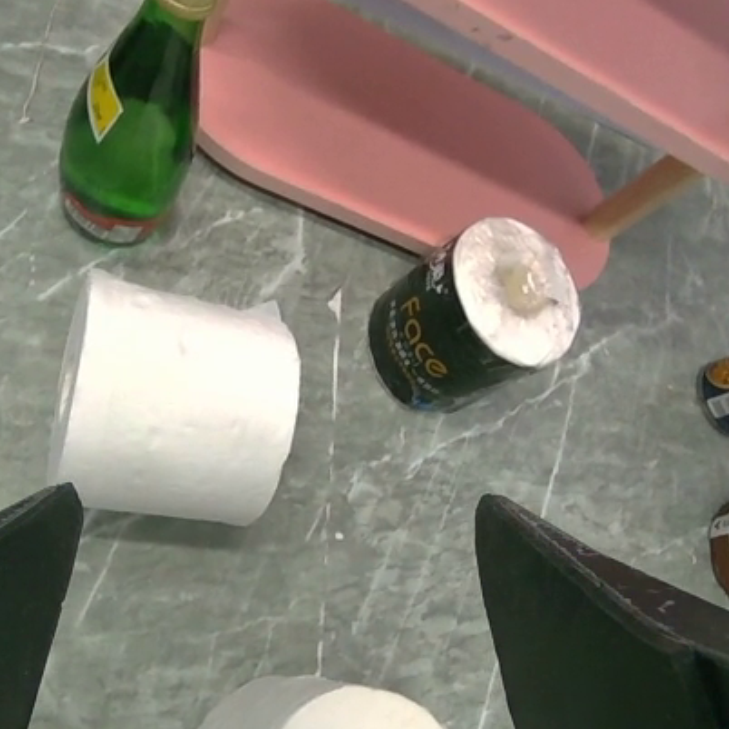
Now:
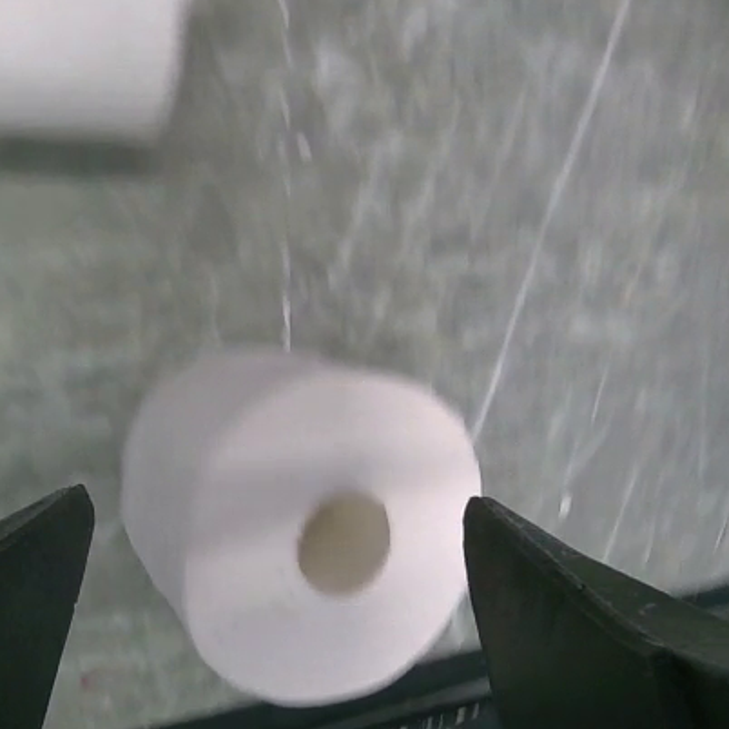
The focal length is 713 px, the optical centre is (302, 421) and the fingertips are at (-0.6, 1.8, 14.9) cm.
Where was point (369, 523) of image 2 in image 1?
out of view
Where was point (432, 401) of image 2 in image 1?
[432, 720]
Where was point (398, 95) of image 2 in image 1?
[403, 505]
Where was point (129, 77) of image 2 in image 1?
[253, 482]
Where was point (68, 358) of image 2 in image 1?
[161, 671]
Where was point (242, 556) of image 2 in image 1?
out of view
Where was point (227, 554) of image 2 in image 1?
out of view
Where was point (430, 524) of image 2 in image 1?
out of view
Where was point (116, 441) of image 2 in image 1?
out of view
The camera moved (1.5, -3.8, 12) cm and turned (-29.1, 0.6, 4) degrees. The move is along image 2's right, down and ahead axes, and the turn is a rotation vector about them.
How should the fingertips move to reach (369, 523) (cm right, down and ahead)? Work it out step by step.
Same point in image 1: out of view, so can't triangulate
Depth by eye ≈ 23.5 cm
Right of the camera = (x - centre x) · depth / focal length = (369 - 302) · 23.5 / 713 = 2.2 cm
Down from the camera = (y - centre y) · depth / focal length = (523 - 421) · 23.5 / 713 = 3.4 cm
Offset = (right, down, depth) - fingertips = (2.2, 3.4, 23.5) - (-0.6, 1.8, 14.9) = (2.8, 1.6, 8.6) cm
Would the fingertips close on that exact spot? no
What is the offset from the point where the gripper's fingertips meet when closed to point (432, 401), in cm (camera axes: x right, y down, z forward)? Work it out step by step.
Same point in image 1: (432, 720)
Lens distortion: small
Without the rotation = (432, 720) rotated by (29.1, -0.6, -4) degrees = (422, 333)
Disparity in y = 333 - 401 = -68 px
Pixels from centre = 333 - 421 = -88 px
Depth = (focal length · move down - pixels from centre · move ahead) / disparity = (713 · (-3.8) - (-88) · 12) / (-68) = (-2709.4 - (-1056)) / (-68) = -1653.4 / (-68) = 24.3 cm
Right of the camera = (x - centre x) · depth / focal length = (432 - 302) · 24.3 / 713 = 4.4 cm
Down from the camera = (y - centre y) · depth / focal length = (401 - 421) · 24.3 / 713 = -0.7 cm
Offset = (right, down, depth) - fingertips = (4.4, -0.7, 24.3) - (-0.6, 1.8, 14.9) = (5.0, -2.5, 9.4) cm
Would the fingertips close on that exact spot? no
